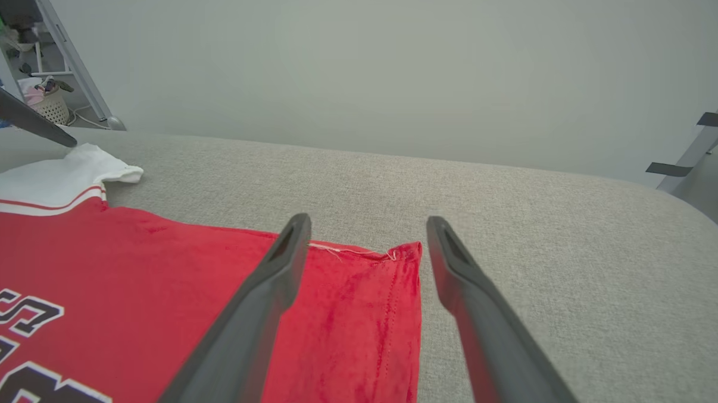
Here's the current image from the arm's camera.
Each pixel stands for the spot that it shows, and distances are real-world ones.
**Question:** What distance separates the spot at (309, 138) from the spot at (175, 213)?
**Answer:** about 36.8 centimetres

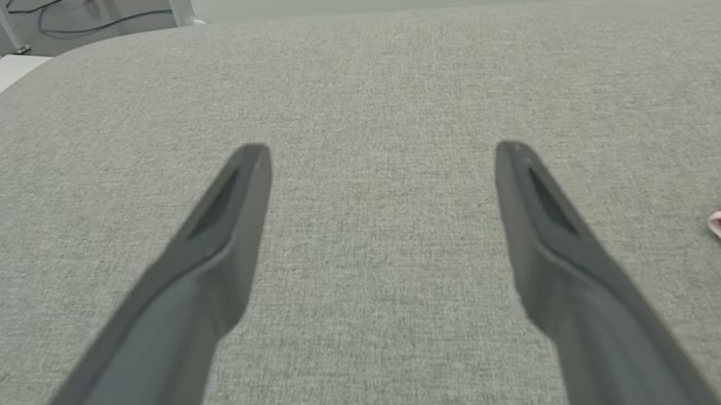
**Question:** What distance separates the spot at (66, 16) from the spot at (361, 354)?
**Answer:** about 151.8 centimetres

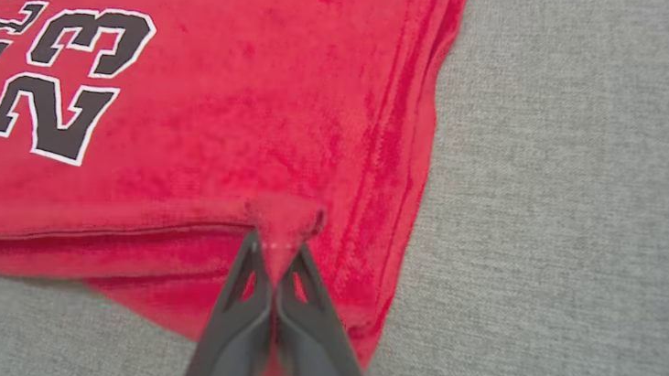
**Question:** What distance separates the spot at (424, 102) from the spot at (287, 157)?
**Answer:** about 5.8 centimetres

